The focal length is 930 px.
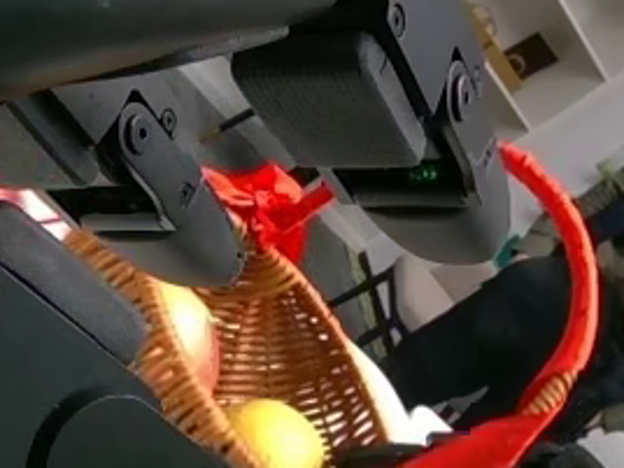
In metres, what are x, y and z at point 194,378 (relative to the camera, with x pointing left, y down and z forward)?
(0.040, 0.049, 0.314)

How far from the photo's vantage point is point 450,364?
218.7cm

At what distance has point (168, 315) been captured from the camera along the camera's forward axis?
326 mm

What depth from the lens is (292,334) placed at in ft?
1.554

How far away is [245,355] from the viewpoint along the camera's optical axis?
47.0cm

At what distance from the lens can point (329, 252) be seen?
4.040 meters

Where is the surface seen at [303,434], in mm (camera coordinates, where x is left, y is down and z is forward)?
(3, 87, 401)

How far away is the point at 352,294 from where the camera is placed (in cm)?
359.0

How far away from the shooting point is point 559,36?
426.2cm

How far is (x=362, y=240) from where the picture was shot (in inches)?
169.06

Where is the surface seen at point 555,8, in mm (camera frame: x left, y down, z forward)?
(-1098, -1019, 4149)

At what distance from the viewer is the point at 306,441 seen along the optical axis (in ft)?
1.307
